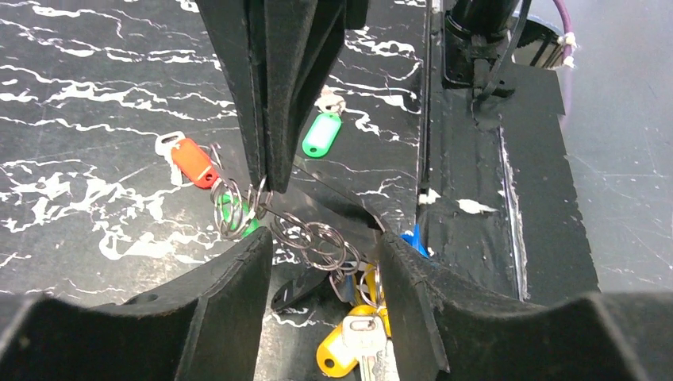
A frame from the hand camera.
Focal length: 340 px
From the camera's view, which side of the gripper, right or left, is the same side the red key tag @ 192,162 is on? Left.
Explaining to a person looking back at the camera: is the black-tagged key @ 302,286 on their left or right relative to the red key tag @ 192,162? Left.
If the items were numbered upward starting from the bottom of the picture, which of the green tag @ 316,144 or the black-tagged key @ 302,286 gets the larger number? The green tag.
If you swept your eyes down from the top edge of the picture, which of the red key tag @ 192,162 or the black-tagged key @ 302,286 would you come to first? The red key tag.
